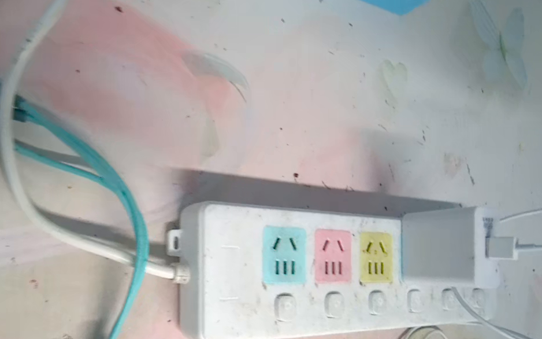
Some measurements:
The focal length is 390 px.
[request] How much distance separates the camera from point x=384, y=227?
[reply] roughly 30.5cm
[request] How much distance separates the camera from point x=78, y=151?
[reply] roughly 19.0cm
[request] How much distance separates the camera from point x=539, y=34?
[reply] roughly 57.0cm
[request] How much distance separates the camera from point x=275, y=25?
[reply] roughly 31.0cm
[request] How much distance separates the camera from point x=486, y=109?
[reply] roughly 47.9cm
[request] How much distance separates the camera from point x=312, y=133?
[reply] roughly 31.8cm
